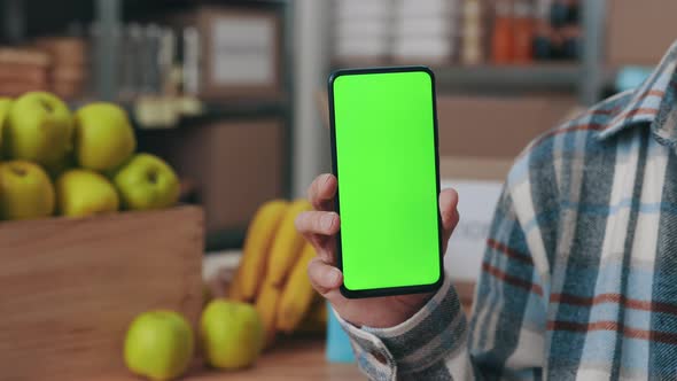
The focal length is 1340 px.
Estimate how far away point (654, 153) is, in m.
1.033
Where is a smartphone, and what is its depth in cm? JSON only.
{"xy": [386, 179], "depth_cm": 94.9}
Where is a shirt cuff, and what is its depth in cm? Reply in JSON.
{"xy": [411, 337], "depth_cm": 98.8}
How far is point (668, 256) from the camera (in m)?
1.008
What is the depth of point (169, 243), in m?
1.145
